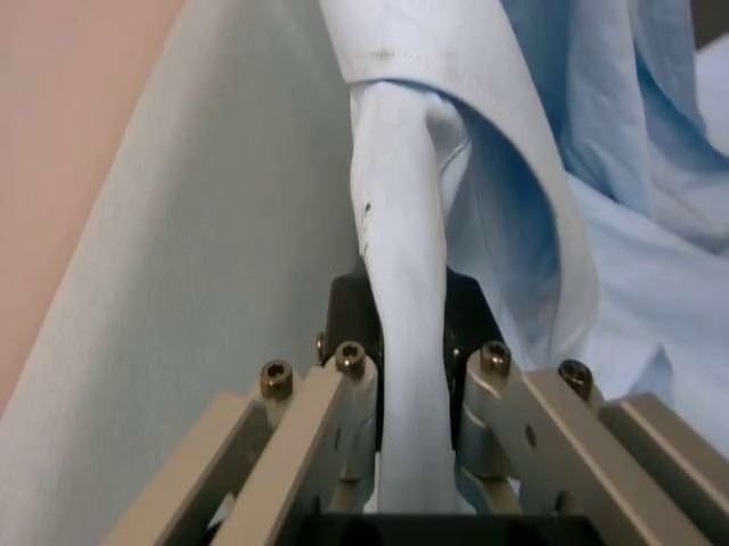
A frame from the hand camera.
delta depth the spot at pixel (x=324, y=141) vs the spot at pixel (x=376, y=60)? Use centimetres. Digits only. Answer: 56.8
If I'm looking through this camera, how far away is the spot at pixel (x=178, y=225)? Use centimetres. Digits only. Answer: 43.3
Please determine how far apart the spot at pixel (x=324, y=141) and the spot at pixel (x=178, y=225) are. Use centimetres. Digits only. Answer: 33.3
How much distance separates the camera from the spot at pixel (x=122, y=491)? Use centimetres. Digits only. Answer: 34.2
